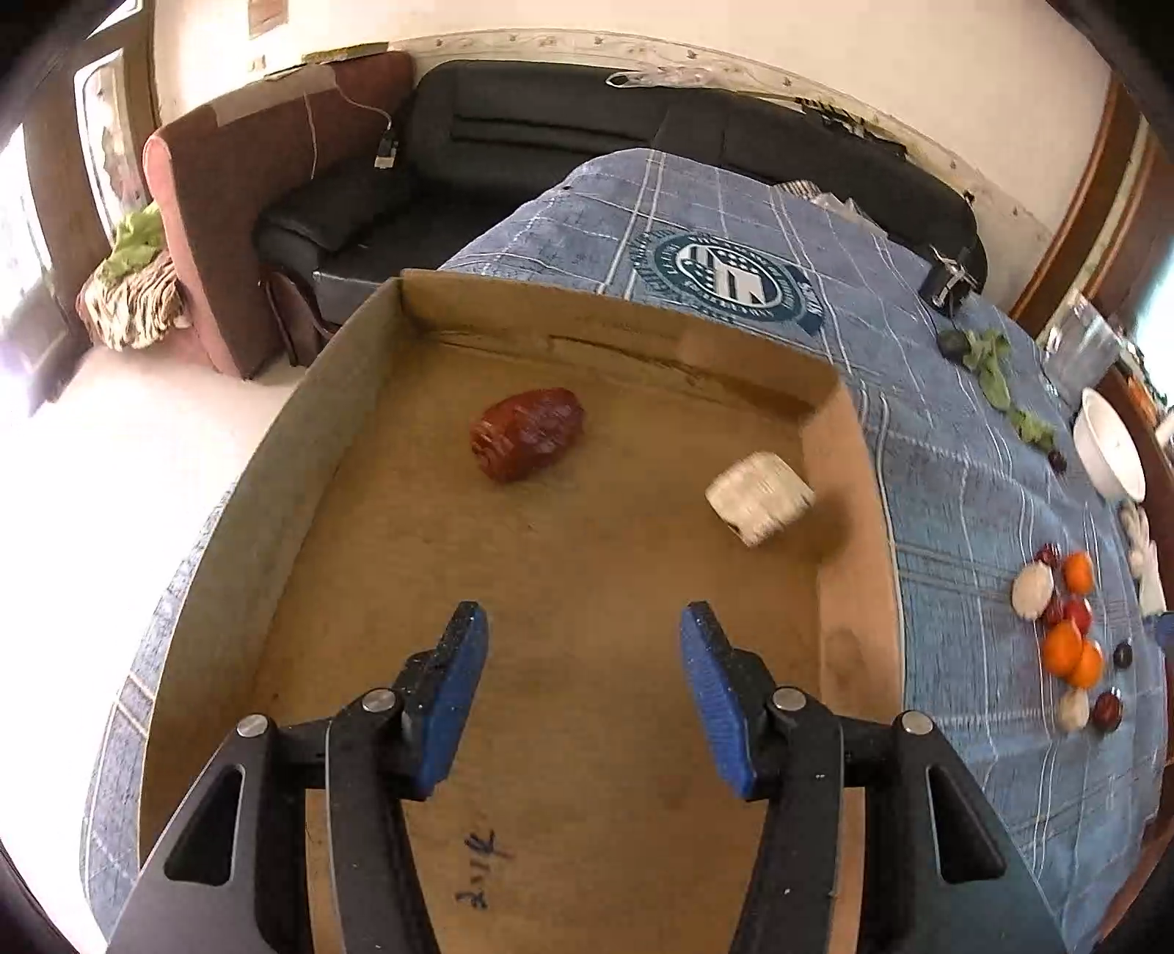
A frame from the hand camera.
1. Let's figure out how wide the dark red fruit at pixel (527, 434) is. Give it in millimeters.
around 29 millimeters
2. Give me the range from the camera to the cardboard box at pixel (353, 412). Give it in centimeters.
around 15.9 centimeters
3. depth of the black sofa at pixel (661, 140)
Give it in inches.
around 36.3 inches
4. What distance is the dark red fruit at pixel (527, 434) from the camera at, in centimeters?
around 15.5 centimeters
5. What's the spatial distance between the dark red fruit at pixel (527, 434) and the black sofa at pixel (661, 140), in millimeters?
around 1224 millimeters
